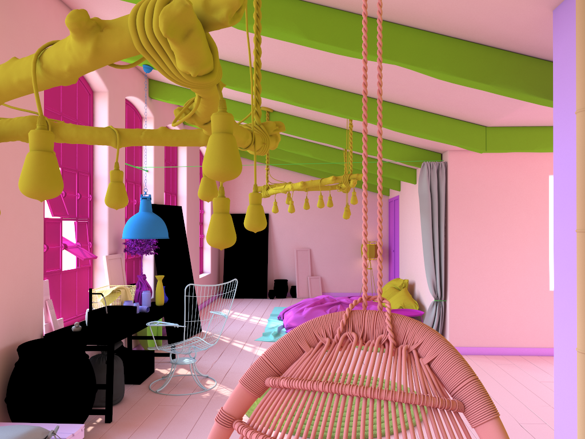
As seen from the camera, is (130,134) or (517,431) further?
(517,431)

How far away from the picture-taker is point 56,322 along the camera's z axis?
5259mm

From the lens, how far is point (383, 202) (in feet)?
43.7

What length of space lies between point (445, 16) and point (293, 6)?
108cm

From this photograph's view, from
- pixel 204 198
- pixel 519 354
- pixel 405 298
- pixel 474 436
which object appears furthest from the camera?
pixel 405 298

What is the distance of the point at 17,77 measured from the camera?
1.31m

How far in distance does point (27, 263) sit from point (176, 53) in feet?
13.7

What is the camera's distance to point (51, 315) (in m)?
5.20

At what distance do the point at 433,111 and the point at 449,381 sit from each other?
16.1ft

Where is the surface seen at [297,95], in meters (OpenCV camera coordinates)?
(0.05, -1.46, 5.70)

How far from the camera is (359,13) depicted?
11.9 ft

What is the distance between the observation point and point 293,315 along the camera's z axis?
354 inches

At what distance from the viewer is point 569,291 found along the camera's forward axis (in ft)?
9.01

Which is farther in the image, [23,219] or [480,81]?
[23,219]

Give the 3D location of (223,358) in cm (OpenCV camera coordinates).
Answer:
(-97, 185, 707)

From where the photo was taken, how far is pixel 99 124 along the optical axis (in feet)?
20.8

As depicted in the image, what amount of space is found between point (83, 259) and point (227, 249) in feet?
25.4

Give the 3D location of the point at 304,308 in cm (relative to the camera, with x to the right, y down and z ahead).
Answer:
(22, 149, 906)

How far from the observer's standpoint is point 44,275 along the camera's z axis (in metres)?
5.23

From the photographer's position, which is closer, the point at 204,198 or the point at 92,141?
the point at 92,141

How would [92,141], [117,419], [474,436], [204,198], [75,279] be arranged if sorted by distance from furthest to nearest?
[75,279], [117,419], [474,436], [204,198], [92,141]

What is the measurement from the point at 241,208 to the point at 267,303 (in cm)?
275

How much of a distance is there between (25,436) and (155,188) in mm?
5327
